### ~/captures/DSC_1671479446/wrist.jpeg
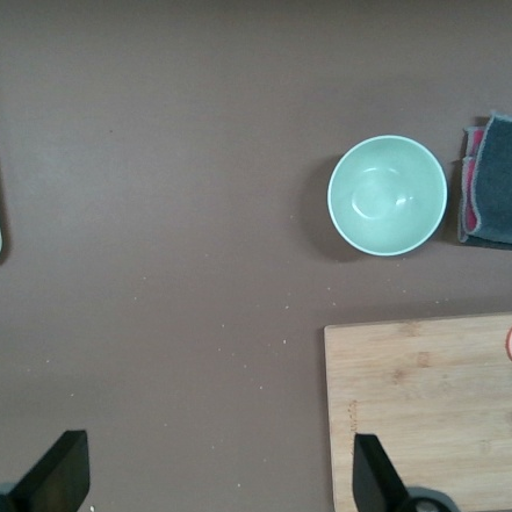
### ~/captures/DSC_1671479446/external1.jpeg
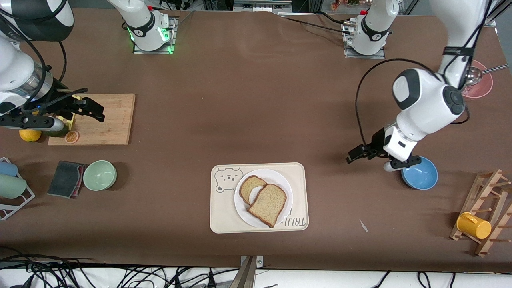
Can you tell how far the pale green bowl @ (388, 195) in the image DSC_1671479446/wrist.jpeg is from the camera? 49 cm.
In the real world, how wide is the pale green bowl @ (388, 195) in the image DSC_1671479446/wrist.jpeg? 12 cm.
